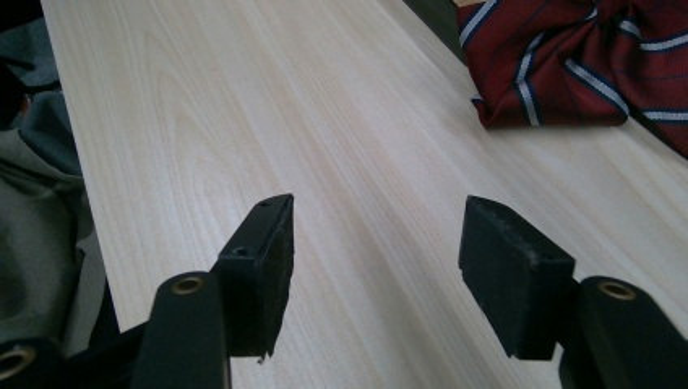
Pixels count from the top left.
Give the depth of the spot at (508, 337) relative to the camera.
About 0.079 m.

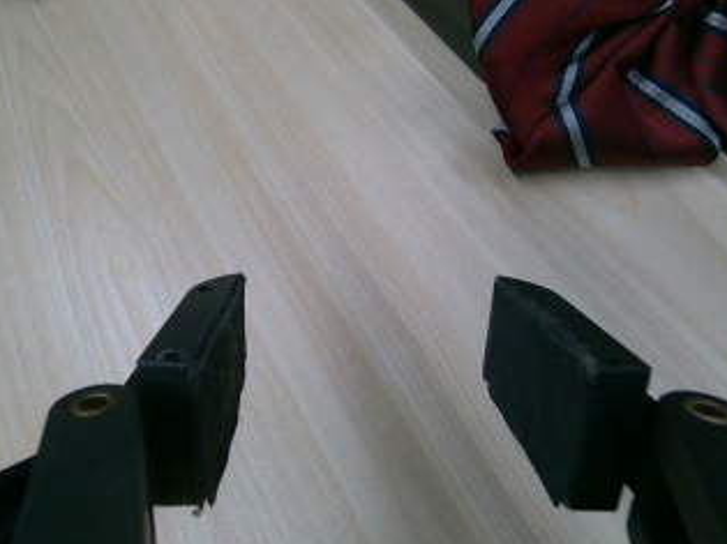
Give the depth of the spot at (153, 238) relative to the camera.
About 0.190 m.

